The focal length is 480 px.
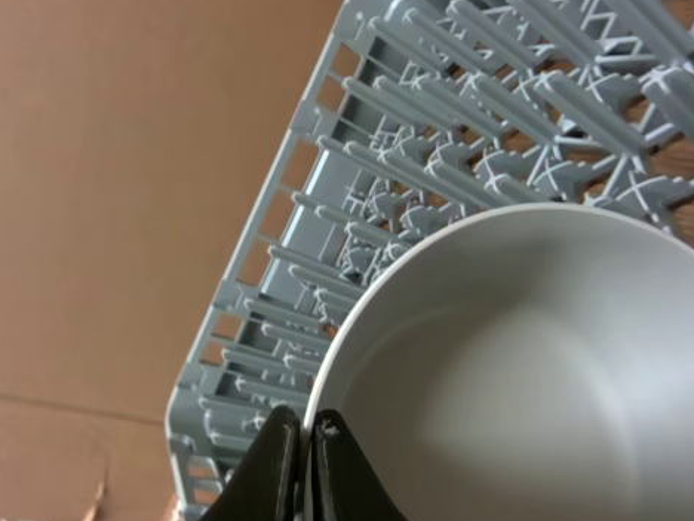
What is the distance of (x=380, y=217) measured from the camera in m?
0.429

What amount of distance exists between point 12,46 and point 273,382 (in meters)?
0.411

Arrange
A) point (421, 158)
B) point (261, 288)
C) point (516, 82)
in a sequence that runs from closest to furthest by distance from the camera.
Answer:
point (516, 82) → point (421, 158) → point (261, 288)

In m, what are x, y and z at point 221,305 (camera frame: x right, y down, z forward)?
(-0.126, 0.044, 0.475)

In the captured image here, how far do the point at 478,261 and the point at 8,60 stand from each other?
514 mm

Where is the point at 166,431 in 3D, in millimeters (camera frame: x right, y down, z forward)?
(-179, 170, 465)

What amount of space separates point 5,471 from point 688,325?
64.3 centimetres

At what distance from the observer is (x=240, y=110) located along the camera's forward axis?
55.6 cm

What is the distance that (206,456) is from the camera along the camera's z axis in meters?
0.450

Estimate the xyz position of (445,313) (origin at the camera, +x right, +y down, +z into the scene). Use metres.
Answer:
(0.026, 0.014, 0.131)

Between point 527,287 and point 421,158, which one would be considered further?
point 421,158

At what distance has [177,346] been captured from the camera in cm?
57.8

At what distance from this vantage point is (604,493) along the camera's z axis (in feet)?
0.420

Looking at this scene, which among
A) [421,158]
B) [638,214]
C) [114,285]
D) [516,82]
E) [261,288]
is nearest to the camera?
[638,214]

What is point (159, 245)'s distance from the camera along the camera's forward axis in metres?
0.544

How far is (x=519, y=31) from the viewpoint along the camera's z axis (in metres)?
0.358

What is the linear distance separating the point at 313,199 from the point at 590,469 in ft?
1.045

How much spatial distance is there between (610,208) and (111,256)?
47.8 cm

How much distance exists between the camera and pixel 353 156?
14.65 inches

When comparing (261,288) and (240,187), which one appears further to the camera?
(240,187)

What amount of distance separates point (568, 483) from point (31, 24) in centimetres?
55.4

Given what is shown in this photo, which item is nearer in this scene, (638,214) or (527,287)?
(527,287)

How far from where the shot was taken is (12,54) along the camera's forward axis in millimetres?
434
